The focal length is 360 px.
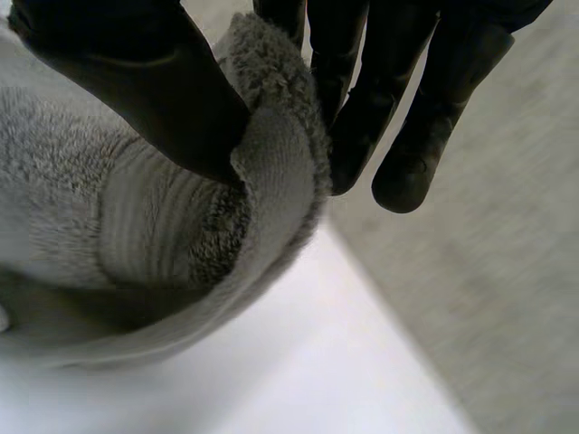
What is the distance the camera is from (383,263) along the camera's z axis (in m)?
0.68

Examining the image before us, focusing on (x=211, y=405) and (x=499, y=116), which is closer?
(x=211, y=405)

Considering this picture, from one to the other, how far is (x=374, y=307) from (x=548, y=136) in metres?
0.37

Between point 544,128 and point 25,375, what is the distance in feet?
2.18

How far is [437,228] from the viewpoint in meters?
0.61

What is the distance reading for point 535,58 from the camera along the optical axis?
1.674 ft

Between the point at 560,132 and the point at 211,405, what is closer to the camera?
the point at 211,405

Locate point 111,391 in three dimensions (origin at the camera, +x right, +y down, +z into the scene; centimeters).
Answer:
(-14.2, 14.4, 28.6)

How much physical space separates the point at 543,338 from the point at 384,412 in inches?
11.11

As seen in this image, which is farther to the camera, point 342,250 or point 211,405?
point 342,250

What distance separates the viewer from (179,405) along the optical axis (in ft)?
1.03

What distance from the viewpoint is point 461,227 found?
591 millimetres

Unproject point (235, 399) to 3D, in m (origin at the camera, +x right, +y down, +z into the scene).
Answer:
(-0.051, 0.185, 0.354)

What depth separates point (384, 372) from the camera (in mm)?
515

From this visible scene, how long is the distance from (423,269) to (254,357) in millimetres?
375

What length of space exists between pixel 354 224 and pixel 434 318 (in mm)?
224

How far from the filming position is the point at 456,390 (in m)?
0.60

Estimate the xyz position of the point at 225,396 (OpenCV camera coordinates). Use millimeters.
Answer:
(-60, 180, 349)

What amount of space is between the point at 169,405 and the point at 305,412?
16.0 cm

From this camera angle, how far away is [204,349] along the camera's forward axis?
364mm

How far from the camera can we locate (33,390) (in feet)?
0.83

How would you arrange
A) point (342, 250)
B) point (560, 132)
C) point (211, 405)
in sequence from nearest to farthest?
1. point (211, 405)
2. point (560, 132)
3. point (342, 250)

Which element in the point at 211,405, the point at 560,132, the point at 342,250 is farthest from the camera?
the point at 342,250
